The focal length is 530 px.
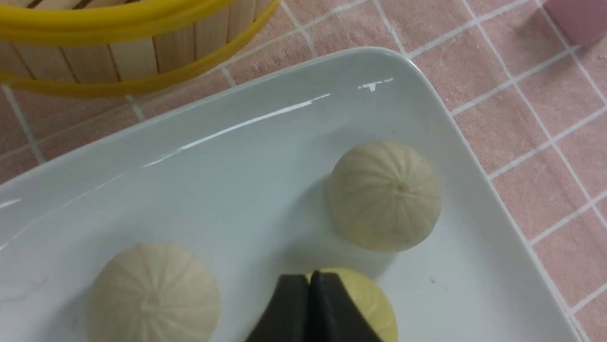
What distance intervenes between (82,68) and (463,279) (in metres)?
0.203

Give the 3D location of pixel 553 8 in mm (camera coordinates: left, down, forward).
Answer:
(-153, -100, 331)

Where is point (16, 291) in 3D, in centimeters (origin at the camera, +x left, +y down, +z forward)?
(11.7, 4.9, 21.1)

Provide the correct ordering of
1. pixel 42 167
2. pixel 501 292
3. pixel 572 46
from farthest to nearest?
pixel 572 46 → pixel 501 292 → pixel 42 167

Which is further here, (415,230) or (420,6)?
(420,6)

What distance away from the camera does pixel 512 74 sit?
320 mm

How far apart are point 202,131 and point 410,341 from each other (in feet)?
0.461

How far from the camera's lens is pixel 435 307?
0.260 m

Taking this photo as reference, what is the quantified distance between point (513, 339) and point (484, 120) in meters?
0.121

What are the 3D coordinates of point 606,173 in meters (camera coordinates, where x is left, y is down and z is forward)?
(-0.179, 0.002, 0.319)

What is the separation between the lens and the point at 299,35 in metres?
0.292

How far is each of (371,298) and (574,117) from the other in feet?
0.633

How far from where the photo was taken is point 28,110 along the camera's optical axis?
0.783 feet

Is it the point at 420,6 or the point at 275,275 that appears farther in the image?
the point at 420,6

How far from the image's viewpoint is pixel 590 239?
0.305 meters

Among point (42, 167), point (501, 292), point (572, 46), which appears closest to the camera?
point (42, 167)

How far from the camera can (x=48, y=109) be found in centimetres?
24.0

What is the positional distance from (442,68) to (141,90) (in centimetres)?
17.0

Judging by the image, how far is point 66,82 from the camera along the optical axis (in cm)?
22.9

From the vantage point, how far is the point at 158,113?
25.1 cm

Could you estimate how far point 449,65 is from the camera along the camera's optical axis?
0.310 metres

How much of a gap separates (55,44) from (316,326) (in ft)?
0.529
